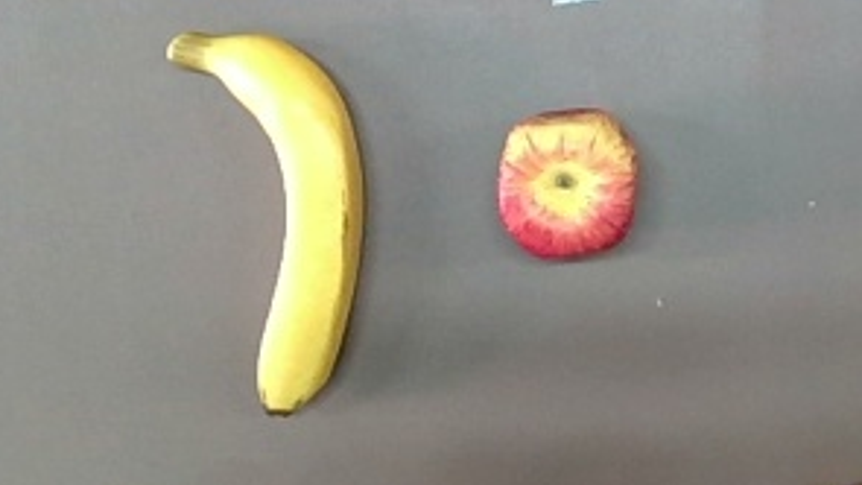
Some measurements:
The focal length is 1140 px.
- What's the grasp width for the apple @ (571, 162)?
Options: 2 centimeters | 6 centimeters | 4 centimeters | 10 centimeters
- 6 centimeters
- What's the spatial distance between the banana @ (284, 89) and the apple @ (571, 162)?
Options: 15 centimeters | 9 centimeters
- 15 centimeters
